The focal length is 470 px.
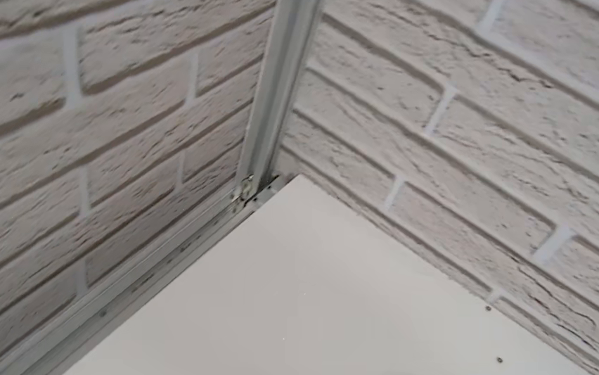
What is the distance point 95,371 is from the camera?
321 millimetres

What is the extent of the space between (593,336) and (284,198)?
0.33 meters

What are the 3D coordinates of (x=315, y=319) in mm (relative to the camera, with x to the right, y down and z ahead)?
(13, 112, 414)

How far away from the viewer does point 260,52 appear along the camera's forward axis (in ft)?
1.49

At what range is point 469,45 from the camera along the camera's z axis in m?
0.42

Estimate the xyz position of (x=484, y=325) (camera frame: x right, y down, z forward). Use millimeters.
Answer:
(184, 132, 473)

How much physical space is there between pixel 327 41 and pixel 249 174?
6.07 inches

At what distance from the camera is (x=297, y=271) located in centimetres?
45.0

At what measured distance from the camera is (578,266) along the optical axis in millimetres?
438

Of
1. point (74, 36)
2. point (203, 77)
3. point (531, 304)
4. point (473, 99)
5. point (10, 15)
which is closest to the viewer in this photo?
point (10, 15)

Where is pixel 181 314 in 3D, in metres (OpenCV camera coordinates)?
(-0.099, 0.099, 0.376)

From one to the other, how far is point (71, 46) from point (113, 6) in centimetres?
3.3

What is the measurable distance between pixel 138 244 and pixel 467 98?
317mm

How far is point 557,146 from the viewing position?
411 mm

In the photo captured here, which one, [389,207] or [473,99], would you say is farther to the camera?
[389,207]

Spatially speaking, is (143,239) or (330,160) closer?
(143,239)

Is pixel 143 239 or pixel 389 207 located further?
pixel 389 207

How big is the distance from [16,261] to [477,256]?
0.41m

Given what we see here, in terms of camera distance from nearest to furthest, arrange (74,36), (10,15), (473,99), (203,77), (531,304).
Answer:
(10,15) → (74,36) → (203,77) → (473,99) → (531,304)

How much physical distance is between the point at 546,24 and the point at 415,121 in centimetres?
12.2

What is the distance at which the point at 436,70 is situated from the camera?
43.9 centimetres

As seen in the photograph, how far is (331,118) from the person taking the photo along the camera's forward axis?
50.9 cm

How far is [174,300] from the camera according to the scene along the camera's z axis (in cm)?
38.4
